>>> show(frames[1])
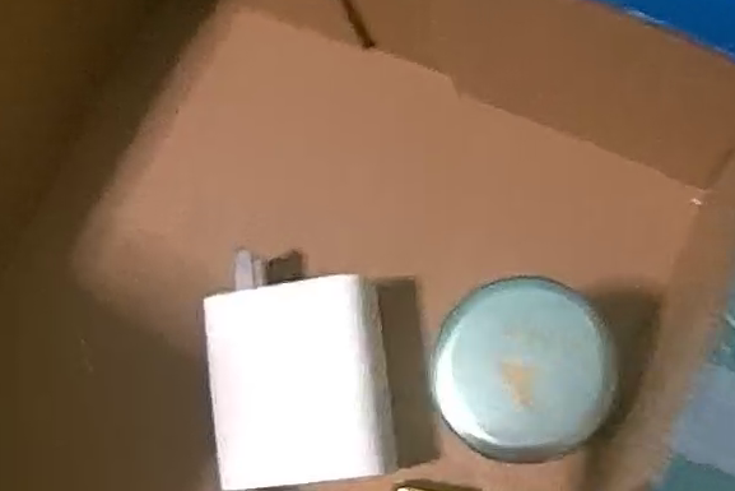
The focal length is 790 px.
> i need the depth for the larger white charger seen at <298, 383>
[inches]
8.7 inches
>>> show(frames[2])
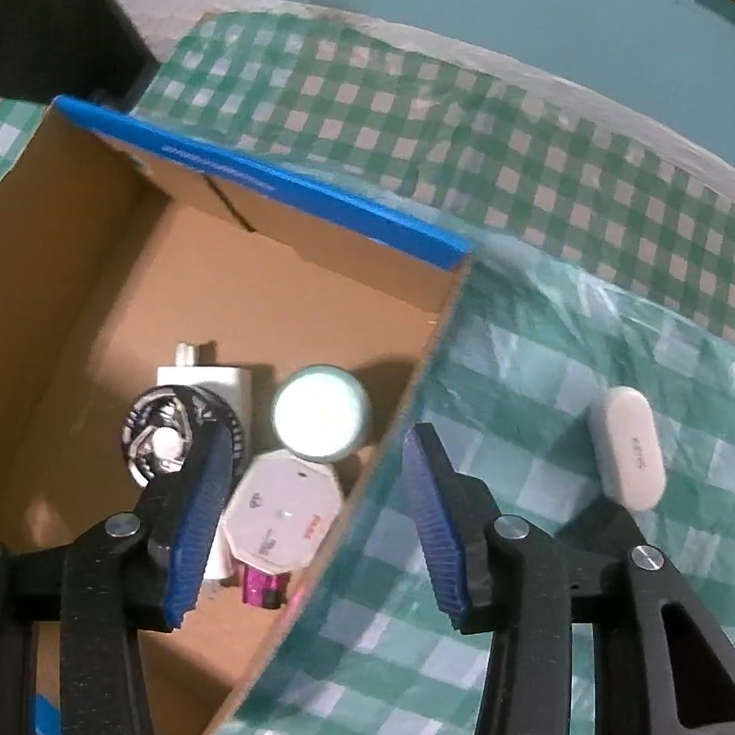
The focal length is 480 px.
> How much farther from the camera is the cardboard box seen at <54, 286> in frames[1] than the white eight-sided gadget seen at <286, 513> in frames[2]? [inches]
1.5 inches
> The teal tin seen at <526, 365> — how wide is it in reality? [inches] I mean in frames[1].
1.7 inches
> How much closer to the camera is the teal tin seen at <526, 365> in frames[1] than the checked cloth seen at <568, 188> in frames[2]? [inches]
16.7 inches
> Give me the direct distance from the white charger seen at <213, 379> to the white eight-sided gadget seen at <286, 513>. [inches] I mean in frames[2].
3.2 inches
